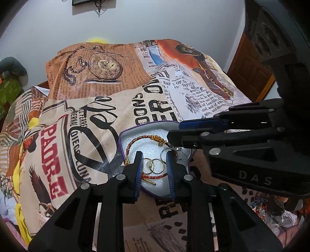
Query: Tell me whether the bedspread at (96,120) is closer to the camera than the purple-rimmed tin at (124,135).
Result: No
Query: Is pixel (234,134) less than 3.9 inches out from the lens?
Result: Yes
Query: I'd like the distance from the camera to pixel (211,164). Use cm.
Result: 6.1
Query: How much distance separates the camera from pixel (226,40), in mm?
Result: 1261
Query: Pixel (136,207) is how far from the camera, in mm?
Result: 118
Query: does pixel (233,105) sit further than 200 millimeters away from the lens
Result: Yes
